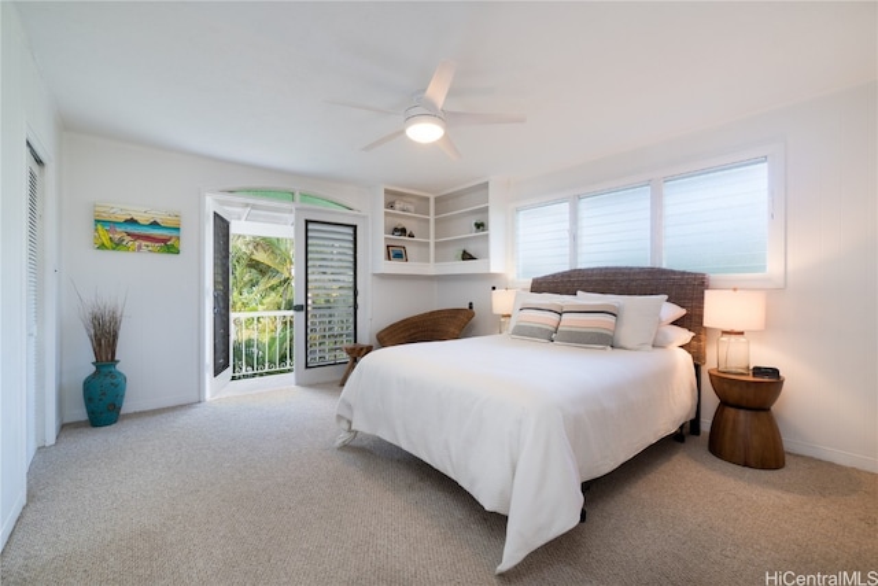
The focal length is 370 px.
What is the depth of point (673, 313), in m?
2.848
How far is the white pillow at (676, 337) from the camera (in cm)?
278.9
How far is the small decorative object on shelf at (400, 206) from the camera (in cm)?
508.2
